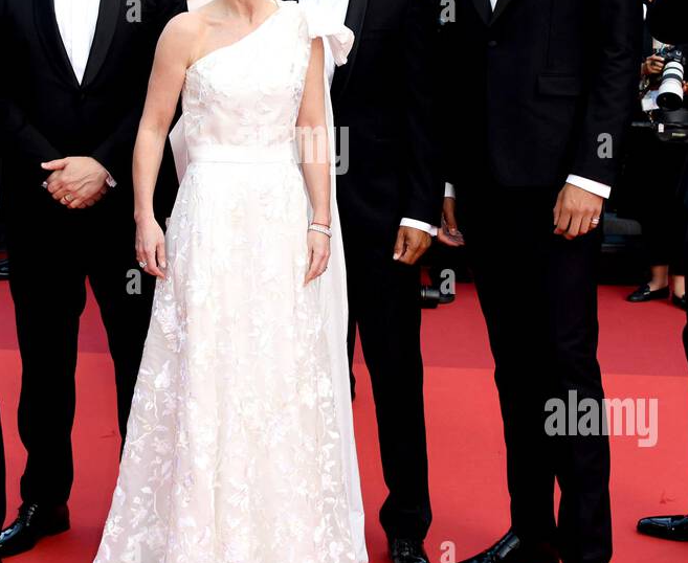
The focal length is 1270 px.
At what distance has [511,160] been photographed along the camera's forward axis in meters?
3.11

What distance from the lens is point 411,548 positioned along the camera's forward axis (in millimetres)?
3385

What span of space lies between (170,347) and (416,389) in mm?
681

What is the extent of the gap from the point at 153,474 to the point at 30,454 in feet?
1.86

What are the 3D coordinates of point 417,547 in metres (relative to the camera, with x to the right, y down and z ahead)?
(0.19, 0.70, 3.39)

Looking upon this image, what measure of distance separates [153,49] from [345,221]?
0.73 meters

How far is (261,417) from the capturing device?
3.14 m

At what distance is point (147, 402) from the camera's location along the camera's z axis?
3207mm

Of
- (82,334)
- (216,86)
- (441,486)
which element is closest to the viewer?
(216,86)

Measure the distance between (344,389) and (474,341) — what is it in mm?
2565

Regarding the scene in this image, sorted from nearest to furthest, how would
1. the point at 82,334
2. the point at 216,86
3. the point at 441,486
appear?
the point at 216,86
the point at 441,486
the point at 82,334

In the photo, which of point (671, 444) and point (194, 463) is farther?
point (671, 444)

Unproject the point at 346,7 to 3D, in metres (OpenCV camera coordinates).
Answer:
(0.01, -0.71, 3.27)

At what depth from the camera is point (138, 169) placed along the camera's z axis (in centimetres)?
316

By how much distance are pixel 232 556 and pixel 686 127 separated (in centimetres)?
410

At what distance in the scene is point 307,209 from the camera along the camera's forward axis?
10.5 feet

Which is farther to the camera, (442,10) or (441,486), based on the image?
(441,486)

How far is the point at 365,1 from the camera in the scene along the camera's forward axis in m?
3.24

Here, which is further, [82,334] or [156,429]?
[82,334]

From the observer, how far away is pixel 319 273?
319 cm

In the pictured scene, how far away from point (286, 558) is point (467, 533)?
2.44 ft

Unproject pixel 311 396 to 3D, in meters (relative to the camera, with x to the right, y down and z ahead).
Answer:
(-0.08, 0.28, 3.18)

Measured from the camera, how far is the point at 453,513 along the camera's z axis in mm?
3855
